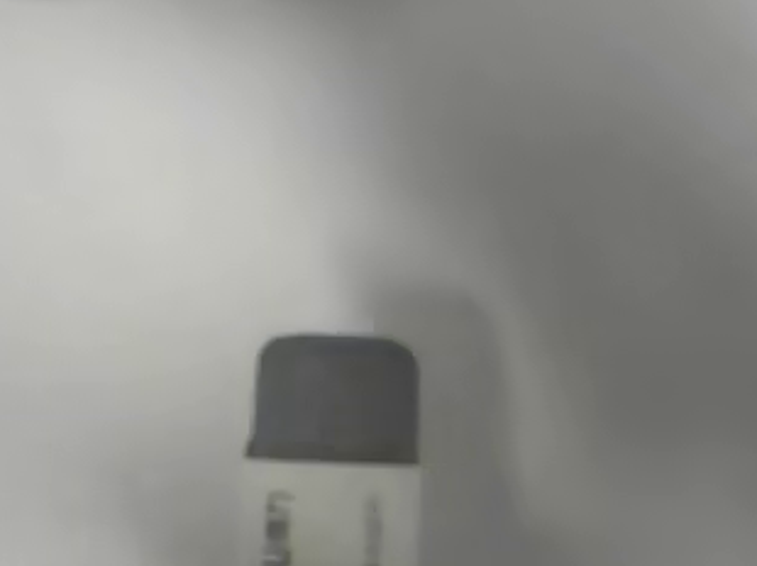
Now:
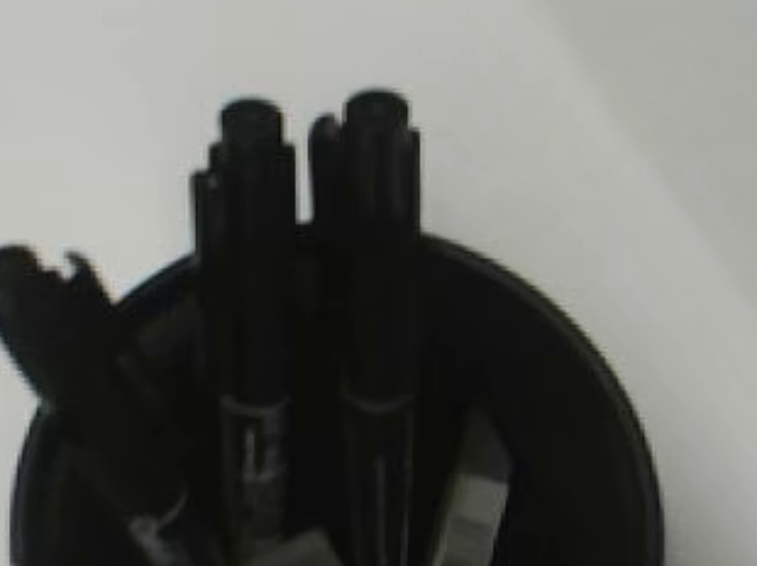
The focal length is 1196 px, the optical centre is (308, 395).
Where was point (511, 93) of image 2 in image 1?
out of view
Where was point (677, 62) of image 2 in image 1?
out of view
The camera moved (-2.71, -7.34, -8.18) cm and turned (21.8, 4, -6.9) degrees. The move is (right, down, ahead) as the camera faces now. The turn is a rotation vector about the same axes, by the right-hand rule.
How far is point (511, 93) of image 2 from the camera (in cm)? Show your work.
In image 1: out of view, so can't triangulate
Depth ≈ 28.3 cm
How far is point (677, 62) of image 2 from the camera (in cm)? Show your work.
In image 1: out of view, so can't triangulate
Depth ≈ 28.6 cm
